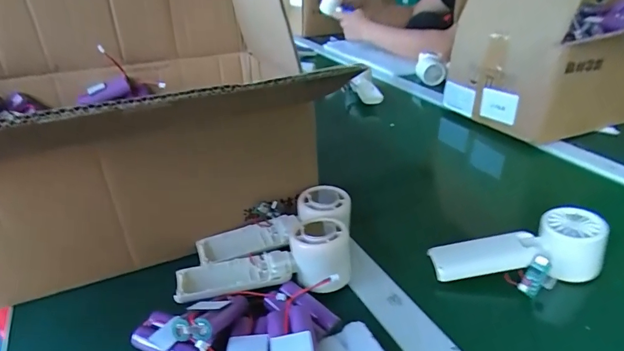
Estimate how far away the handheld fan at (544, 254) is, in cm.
41.8
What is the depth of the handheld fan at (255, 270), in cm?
39.7
